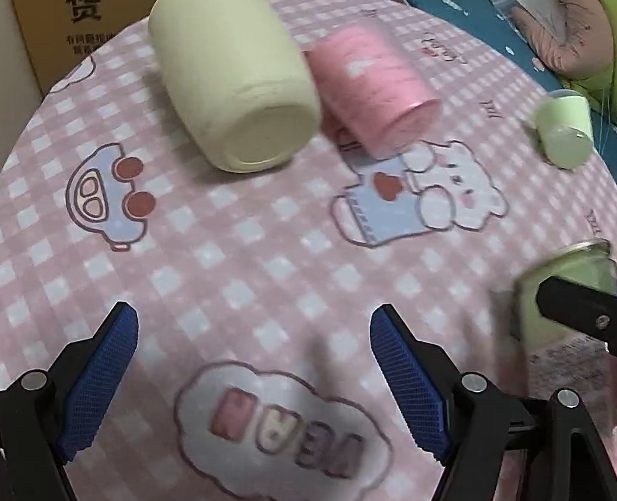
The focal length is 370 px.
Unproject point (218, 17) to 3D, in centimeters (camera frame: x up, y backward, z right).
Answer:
(11.1, -14.6, -4.0)

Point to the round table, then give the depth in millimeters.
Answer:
[254, 257], 175 millimeters

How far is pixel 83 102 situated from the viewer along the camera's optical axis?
191 millimetres

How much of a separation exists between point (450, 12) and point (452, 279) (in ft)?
4.17

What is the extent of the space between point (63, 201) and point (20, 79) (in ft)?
3.28

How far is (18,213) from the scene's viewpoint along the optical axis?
150 mm

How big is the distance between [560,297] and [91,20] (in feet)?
3.48

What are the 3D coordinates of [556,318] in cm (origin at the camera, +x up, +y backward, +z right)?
(-3.2, -13.0, 10.8)

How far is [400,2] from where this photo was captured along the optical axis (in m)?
1.07

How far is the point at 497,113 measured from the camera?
0.950 ft

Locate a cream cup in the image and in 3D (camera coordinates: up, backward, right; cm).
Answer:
(230, 67), at (7.8, -14.0, -3.2)

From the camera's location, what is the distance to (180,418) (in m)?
0.14

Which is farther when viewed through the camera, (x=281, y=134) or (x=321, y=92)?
(x=321, y=92)

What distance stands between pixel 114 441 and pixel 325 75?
0.22m

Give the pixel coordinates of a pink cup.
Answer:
[373, 91]

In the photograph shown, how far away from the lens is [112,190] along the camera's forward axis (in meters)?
0.17

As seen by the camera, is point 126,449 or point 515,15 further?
point 515,15

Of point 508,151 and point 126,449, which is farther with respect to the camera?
point 508,151

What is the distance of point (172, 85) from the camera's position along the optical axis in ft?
0.52

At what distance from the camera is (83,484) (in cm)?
10.9
